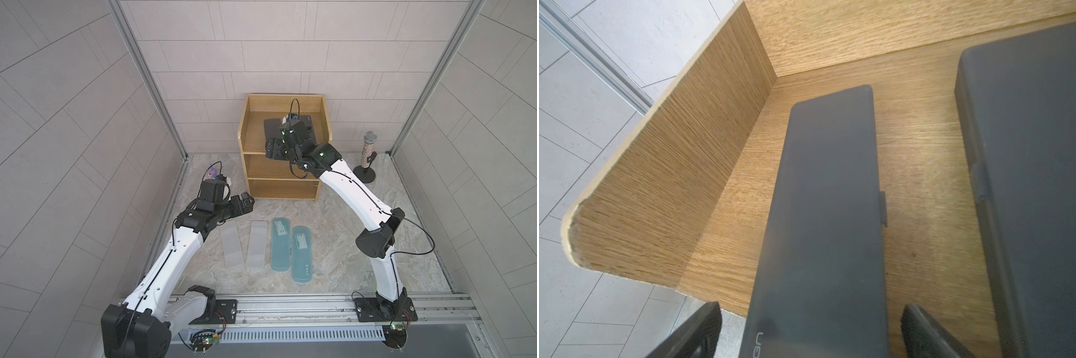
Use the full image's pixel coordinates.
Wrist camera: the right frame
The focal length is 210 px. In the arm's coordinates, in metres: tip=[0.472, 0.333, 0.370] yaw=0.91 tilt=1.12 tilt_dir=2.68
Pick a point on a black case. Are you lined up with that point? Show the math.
Black case: at (828, 207)
Spot straight below the gripper: (812, 309)
Gap right in the image ≈ 0.009 m
Gap up in the image ≈ 0.049 m
Image right, in the arm's axes = (cos(yaw), sin(yaw)) = (cos(0.91), sin(0.91)) = (0.614, 0.790)
Image up, in the arm's axes = (-sin(yaw), cos(yaw)) = (-0.790, 0.614)
Move = gap right × image right + gap up × image up = 0.009 × (0.614, 0.790) + 0.049 × (-0.790, 0.614) = (-0.033, 0.037) m
Target = tip + move = (0.472, 0.333) + (-0.033, 0.037) = (0.439, 0.370) m
Distance to move = √((-0.033)² + 0.037²) = 0.050 m
Lined up (within 0.02 m)? 0.050 ≥ 0.02, so no
